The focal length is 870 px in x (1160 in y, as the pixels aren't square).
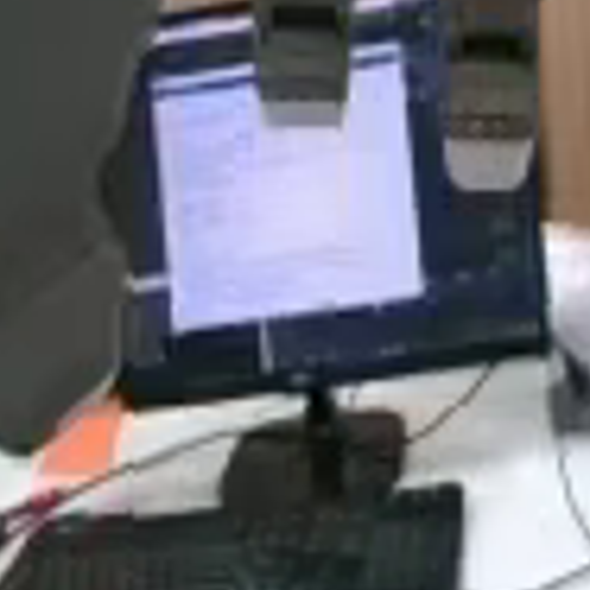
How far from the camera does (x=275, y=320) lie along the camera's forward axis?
0.974m

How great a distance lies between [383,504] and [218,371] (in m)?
0.226

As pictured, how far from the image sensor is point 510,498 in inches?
34.21

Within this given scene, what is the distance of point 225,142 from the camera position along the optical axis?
974 mm

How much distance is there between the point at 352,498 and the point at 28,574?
31.2 cm

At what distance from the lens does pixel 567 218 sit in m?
2.402

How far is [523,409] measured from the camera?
103.7cm

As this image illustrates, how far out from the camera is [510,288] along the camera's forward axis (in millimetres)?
926

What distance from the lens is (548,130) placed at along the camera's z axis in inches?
93.54

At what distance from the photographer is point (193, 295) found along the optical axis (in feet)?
3.249

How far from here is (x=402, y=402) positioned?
111.2cm

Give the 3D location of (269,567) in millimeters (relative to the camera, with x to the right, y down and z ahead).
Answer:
(-20, 186, 823)

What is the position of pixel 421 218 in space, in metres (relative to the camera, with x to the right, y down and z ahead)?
(0.139, -0.062, 0.940)

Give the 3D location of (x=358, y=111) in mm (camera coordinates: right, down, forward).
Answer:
(70, -151, 946)
